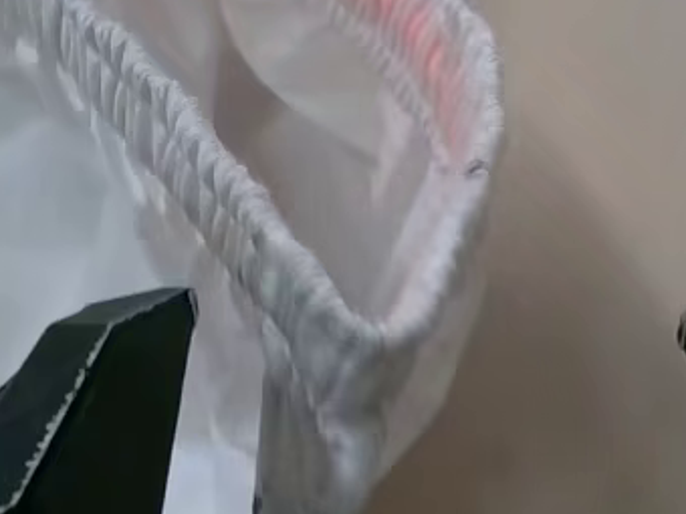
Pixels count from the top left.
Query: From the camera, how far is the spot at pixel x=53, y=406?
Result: That's 0.066 m.
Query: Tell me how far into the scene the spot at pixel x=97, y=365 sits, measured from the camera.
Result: That's 0.070 m.
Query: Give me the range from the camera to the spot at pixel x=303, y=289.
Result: 0.079 m, roughly.
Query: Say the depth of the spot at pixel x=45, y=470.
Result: I'd say 0.060 m.
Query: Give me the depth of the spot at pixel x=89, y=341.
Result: Depth: 0.073 m.
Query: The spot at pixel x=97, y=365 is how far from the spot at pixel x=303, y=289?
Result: Estimated: 0.020 m.
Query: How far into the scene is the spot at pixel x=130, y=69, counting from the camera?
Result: It's about 0.095 m away.
